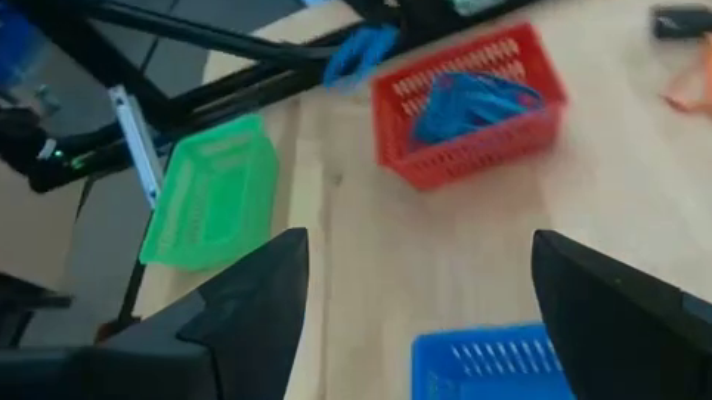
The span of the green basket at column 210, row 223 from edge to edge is 118 mm.
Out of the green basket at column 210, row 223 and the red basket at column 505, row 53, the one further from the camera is the green basket.
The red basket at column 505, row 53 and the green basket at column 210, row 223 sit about 346 mm from each other.
